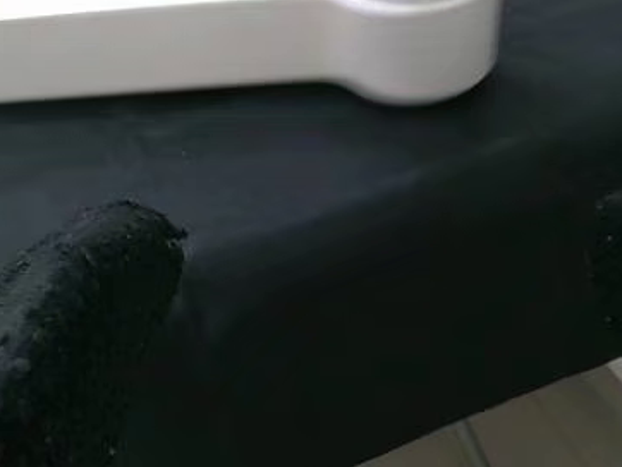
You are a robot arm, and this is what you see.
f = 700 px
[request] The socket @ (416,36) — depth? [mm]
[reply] 218
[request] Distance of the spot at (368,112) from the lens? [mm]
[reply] 242
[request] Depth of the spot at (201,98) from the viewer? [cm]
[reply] 26.0
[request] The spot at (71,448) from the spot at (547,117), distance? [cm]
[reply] 19.4
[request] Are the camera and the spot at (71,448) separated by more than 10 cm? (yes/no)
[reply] no
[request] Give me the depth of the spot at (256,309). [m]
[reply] 0.210
